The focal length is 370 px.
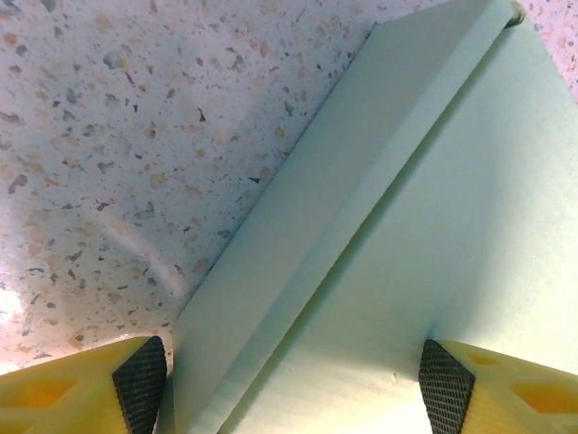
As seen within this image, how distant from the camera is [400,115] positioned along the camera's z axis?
70 millimetres

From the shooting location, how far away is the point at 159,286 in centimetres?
10.0

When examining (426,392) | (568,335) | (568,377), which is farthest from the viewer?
(568,335)

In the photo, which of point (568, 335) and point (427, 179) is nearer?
point (427, 179)

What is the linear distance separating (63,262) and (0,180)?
0.023m

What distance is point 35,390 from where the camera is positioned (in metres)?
0.068

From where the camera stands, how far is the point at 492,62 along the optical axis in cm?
7.0

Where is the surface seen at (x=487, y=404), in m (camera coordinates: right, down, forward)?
(0.034, 0.032, 0.063)

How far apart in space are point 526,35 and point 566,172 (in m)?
0.037

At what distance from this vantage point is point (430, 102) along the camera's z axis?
0.068 meters

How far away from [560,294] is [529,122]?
0.056 m

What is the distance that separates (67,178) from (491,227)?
98mm

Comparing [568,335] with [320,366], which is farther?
[568,335]

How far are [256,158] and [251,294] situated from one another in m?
0.038

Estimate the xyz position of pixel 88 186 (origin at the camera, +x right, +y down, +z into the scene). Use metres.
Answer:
(-0.047, -0.007, 0.085)

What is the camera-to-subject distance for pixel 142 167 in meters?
0.089

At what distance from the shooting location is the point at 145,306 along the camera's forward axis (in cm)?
10.0

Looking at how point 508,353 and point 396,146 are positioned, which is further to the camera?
point 508,353

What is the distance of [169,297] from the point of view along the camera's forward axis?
10.2 cm

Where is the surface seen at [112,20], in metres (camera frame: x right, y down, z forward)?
(-0.037, -0.041, 0.077)

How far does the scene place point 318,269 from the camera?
7.1 centimetres

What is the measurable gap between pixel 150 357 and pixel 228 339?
2.2 cm

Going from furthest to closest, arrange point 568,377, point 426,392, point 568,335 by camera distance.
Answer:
point 568,335, point 426,392, point 568,377
